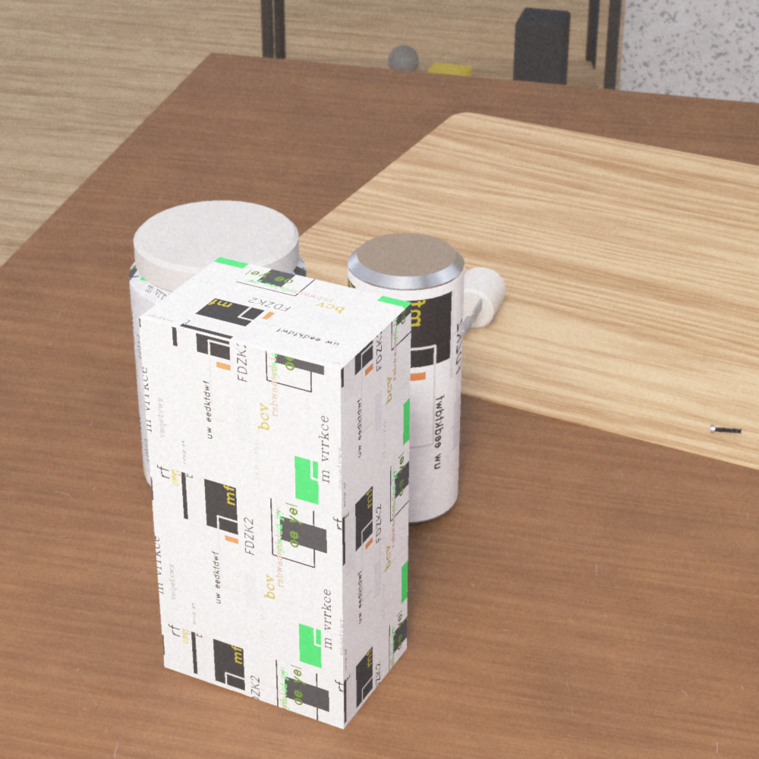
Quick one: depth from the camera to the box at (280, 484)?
681 millimeters
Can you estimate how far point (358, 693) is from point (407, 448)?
105 millimeters
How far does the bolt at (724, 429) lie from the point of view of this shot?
923 millimeters
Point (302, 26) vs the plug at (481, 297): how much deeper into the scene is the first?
2525 millimeters
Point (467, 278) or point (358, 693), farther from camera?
Point (467, 278)
